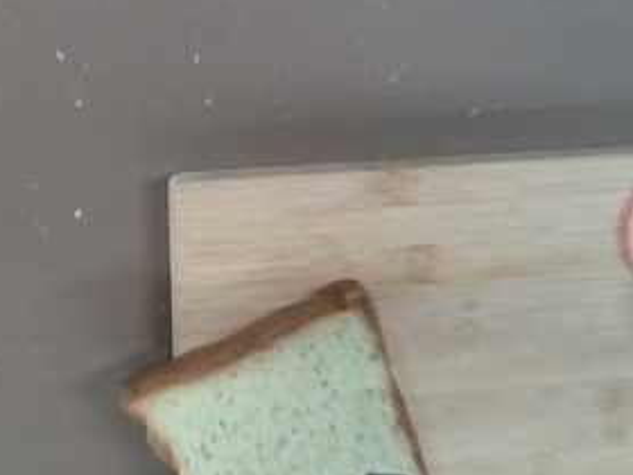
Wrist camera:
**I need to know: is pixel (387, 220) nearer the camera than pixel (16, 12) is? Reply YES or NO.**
NO.

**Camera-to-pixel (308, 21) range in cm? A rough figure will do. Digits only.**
37

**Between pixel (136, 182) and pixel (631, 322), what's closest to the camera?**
pixel (136, 182)

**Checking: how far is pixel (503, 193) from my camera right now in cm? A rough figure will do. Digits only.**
40

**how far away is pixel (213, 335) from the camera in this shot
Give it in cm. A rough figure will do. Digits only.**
39

